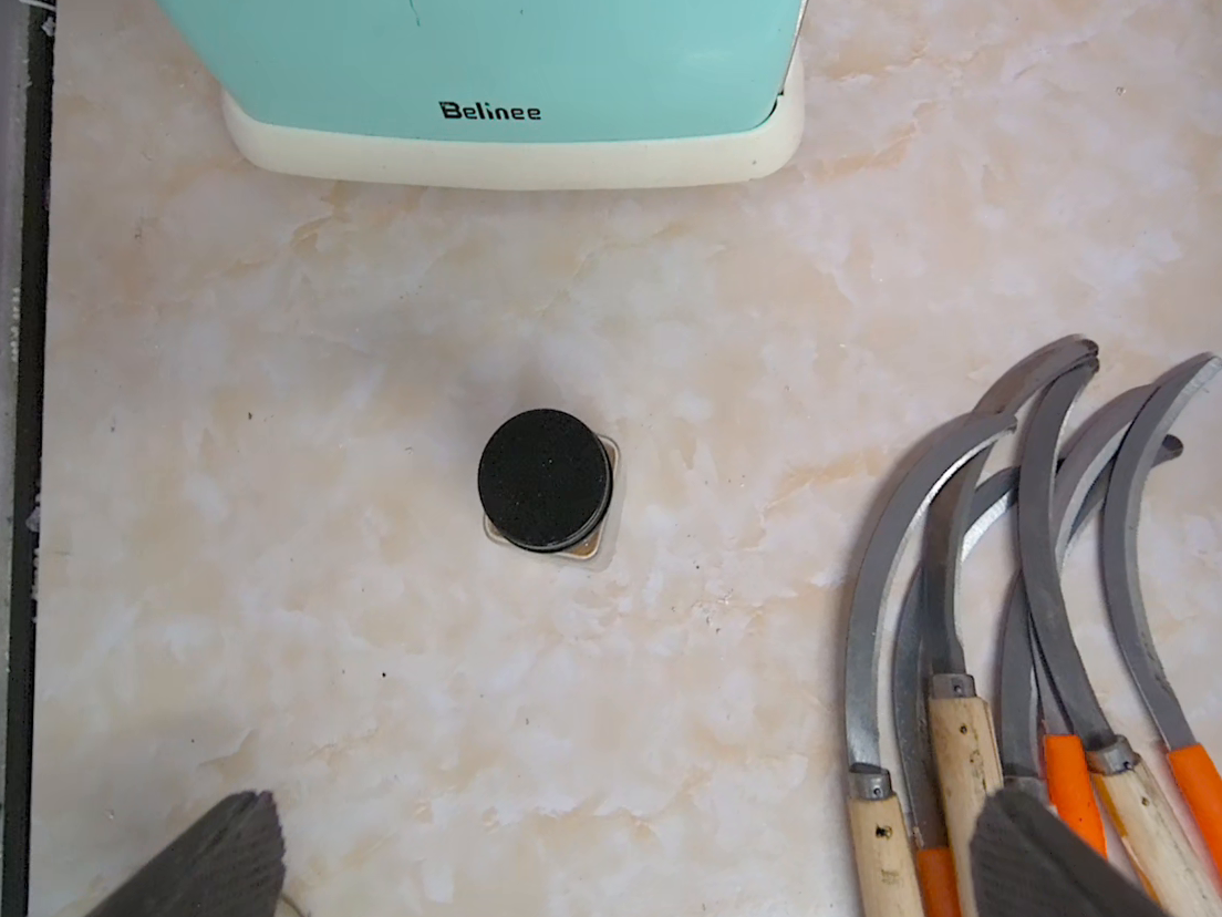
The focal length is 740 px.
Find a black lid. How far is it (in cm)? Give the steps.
Location: (546, 457)
Opposite edges: (478, 480), (611, 480)
Apparent span = 611 - 478 = 133 px
True span ~ 4.2 cm
Distance from the camera = focal length * true span / apparent span = 740 * 4.2 / 133 = 23.4 cm
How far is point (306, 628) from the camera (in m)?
0.32
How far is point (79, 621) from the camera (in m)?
0.33
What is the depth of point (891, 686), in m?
0.31
